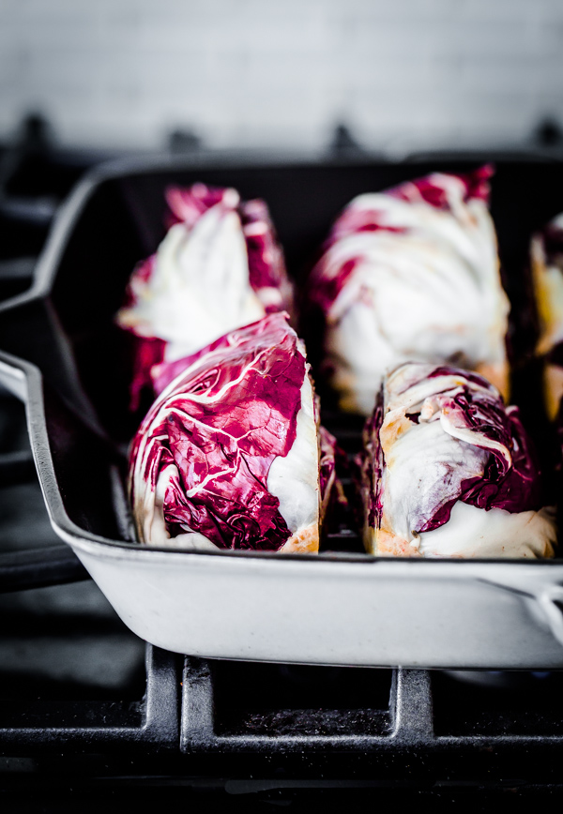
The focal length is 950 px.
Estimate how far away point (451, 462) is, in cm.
27.1
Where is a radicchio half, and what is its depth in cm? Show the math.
Position in the image: (413, 284)
Endpoints: (347, 408), (486, 166)
Size in the image = sqrt((486 - 347)^2 + (408 - 166)^2) = 279 px
Physical size ≈ 10.5 cm
Depth = focal length * physical size / size in the image = 950 * 10.5 / 279 = 35.8 cm
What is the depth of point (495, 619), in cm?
25.2
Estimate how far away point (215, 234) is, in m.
0.385
